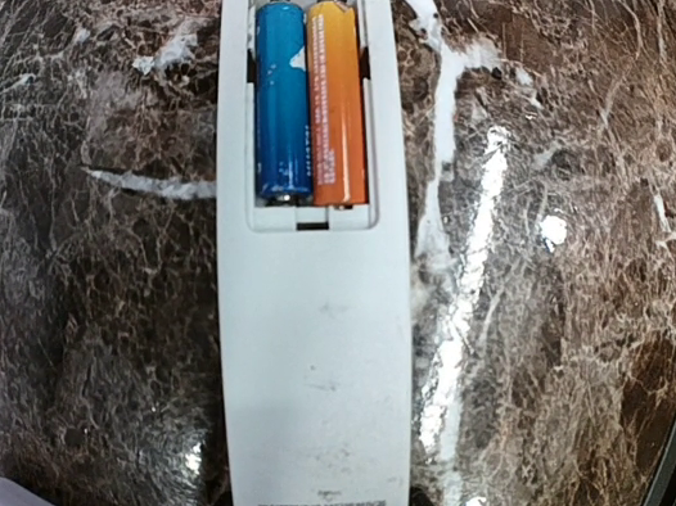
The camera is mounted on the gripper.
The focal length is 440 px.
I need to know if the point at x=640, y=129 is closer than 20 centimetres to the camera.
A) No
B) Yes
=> B
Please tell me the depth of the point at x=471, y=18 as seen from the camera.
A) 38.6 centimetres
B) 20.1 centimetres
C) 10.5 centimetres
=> C
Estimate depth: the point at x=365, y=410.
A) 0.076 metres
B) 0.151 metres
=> A
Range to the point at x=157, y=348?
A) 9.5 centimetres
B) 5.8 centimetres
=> A
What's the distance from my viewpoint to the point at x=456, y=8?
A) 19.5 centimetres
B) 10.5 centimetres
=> B
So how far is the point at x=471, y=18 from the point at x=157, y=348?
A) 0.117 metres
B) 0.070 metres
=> A
